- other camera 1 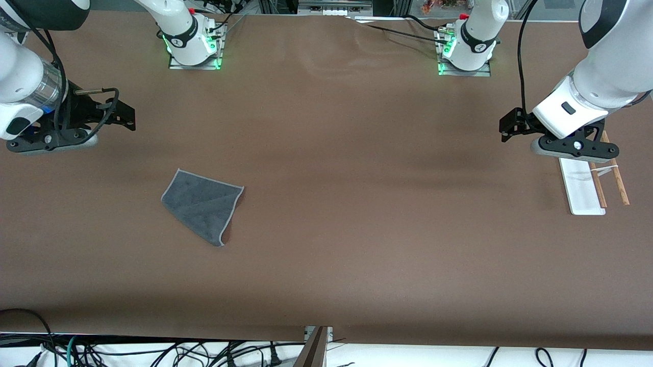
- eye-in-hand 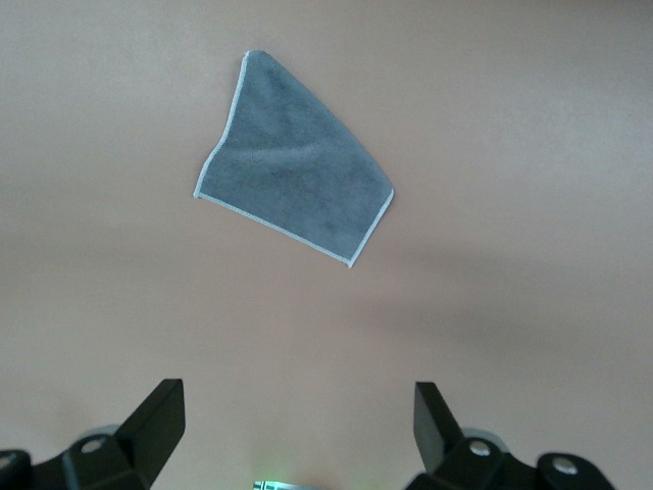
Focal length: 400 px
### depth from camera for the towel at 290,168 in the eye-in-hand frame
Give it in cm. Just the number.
53.0

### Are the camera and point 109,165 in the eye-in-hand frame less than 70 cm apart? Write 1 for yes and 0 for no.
1

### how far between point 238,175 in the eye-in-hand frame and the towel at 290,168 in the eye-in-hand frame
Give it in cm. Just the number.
7.2

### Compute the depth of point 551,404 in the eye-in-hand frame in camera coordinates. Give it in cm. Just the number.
62.1

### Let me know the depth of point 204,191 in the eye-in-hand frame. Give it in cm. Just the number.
53.9

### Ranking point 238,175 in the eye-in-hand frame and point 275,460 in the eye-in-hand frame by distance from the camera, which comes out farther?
point 275,460 in the eye-in-hand frame

